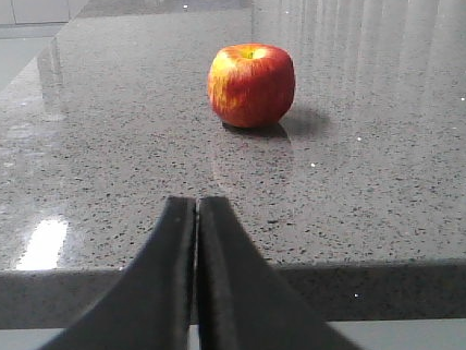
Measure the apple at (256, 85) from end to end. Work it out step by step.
Physical size ≈ 6.8 cm
Opposite edges: (208, 85), (294, 85)
Apparent size = 294 − 208 = 86 px
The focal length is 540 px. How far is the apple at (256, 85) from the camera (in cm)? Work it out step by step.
Depth = focal length × physical size ÷ apparent size = 540 × 6.8 ÷ 86 = 42.7 cm
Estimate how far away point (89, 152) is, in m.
0.421
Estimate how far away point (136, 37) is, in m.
0.731
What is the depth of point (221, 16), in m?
0.815
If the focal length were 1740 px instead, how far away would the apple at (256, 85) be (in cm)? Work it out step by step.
Depth = focal length × physical size ÷ apparent size = 1740 × 6.8 ÷ 86 = 137.6 cm
